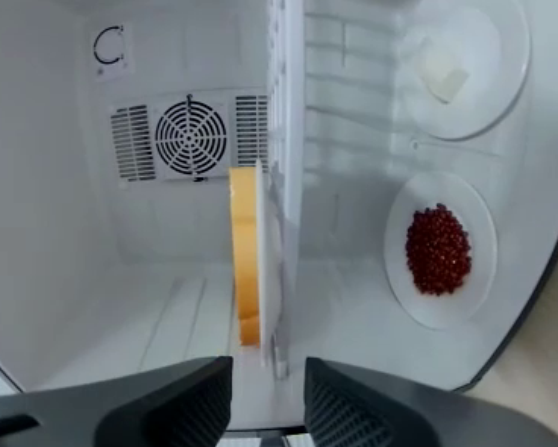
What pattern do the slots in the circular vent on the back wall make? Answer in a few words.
Concentric broken rings
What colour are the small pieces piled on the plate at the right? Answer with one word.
Red
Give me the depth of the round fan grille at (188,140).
~24 centimeters
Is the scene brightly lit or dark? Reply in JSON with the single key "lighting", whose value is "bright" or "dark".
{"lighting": "bright"}
